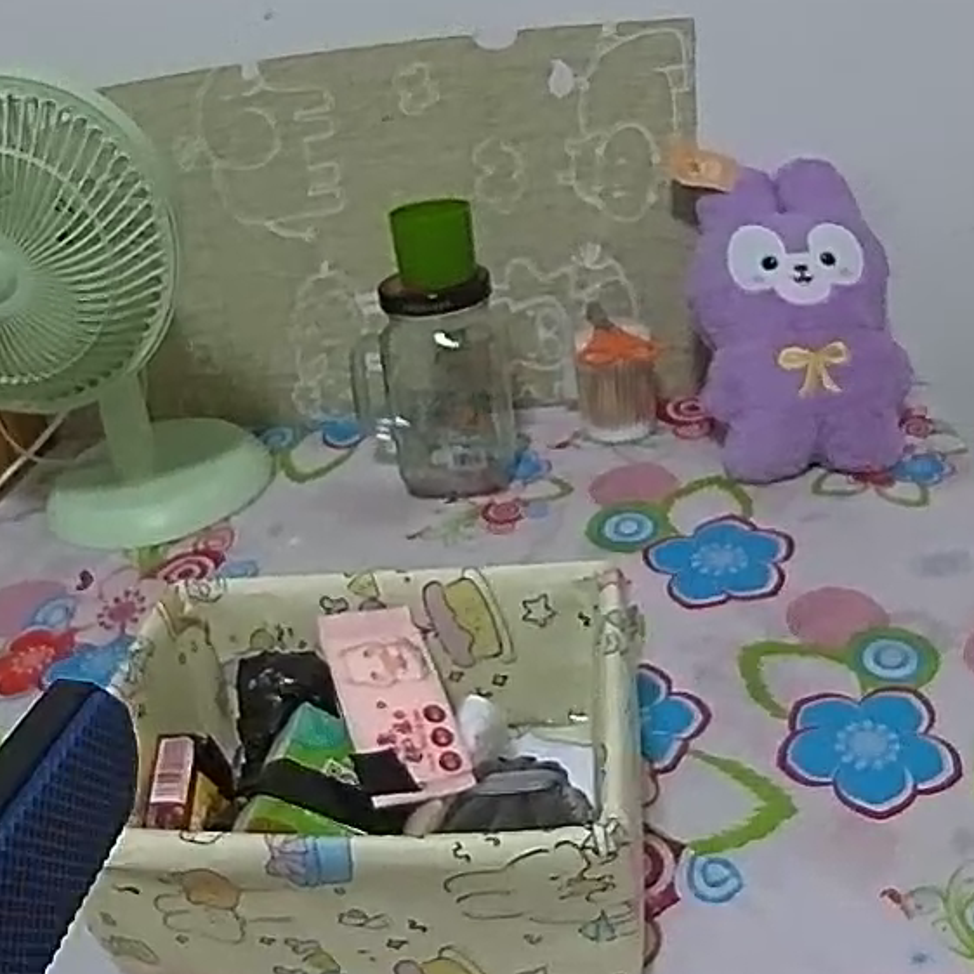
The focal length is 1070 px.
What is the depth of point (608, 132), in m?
0.748
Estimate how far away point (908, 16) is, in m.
0.708
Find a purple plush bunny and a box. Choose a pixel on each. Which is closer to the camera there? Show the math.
Purple plush bunny: at (809, 377), depth ≈ 66.0 cm
Box: at (530, 917), depth ≈ 30.6 cm
Compare the depths: 30.6 < 66.0
Closer to the camera: box
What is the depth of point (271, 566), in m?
0.637
